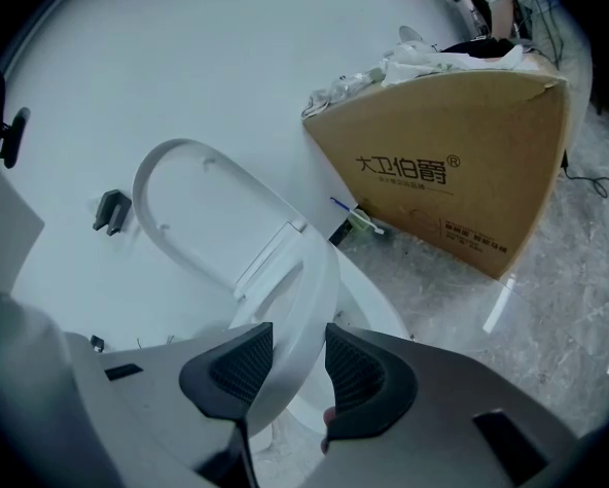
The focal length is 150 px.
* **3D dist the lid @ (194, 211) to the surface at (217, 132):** 33.7 cm
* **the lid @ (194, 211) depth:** 42.4 cm
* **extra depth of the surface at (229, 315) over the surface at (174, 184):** 48.9 cm
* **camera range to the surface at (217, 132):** 48.4 cm
